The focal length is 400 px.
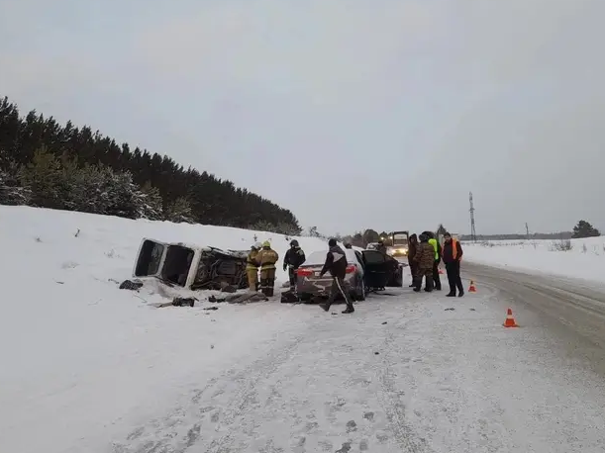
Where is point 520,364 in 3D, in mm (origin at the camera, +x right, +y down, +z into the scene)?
(2708, 1718, 4812)

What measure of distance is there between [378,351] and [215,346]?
2.61 m

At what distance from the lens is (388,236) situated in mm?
36733

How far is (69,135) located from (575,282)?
52539 mm

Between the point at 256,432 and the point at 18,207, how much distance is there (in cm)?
1597

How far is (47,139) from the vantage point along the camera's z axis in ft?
135

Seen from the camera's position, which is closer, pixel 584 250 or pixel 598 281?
pixel 598 281

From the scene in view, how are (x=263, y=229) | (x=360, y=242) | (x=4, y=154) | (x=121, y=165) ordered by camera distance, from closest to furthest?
(x=4, y=154)
(x=121, y=165)
(x=263, y=229)
(x=360, y=242)

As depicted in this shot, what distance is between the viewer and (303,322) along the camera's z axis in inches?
322

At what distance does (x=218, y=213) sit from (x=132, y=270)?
51809 mm

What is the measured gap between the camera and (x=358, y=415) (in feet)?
11.8

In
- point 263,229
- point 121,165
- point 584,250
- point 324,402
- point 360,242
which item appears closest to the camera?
point 324,402

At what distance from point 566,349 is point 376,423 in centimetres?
364

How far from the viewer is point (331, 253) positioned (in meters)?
9.68

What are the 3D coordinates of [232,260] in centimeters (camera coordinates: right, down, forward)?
(-232, 114, 1329)

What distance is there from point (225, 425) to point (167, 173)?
197ft

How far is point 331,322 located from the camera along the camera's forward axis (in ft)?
26.5

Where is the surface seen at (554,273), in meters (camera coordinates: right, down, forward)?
(11.58, 2.17, 17.81)

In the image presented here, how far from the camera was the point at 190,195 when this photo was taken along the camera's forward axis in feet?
183

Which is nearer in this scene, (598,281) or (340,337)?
(340,337)

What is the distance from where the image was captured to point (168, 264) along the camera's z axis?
1159 centimetres

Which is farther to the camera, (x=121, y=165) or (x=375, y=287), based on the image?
(x=121, y=165)

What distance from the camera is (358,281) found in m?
11.0
